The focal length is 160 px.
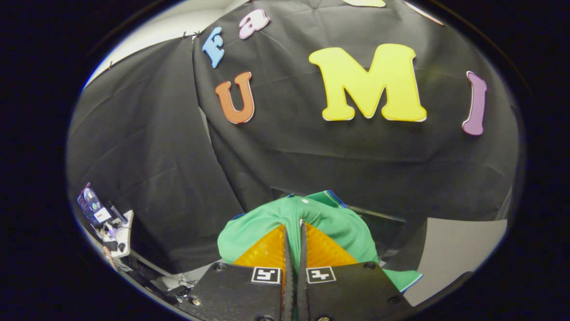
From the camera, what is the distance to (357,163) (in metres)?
0.587

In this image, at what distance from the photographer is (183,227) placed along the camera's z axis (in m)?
0.751

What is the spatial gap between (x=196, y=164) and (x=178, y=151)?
14.6 cm

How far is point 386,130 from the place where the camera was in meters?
0.462

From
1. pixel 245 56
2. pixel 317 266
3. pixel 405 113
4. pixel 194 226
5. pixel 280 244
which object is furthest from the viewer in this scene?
pixel 194 226

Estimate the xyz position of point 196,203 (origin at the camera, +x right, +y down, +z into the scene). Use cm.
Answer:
(-55.4, 29.1, 83.3)

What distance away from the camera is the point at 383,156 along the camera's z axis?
20.11 inches

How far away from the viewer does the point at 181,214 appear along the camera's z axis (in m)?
0.757

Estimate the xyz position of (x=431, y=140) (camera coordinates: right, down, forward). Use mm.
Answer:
(506, -91, 371)

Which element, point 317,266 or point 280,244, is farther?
point 280,244

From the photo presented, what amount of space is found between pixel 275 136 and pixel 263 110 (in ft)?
0.521

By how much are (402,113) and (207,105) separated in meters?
1.022

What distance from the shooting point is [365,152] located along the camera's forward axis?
0.547 m

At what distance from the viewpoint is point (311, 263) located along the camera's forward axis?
0.254 feet

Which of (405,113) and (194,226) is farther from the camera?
(194,226)

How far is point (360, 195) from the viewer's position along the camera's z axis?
63.8 cm

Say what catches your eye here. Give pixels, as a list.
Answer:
- green garment (331, 217)

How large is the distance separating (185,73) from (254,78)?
55.1 cm
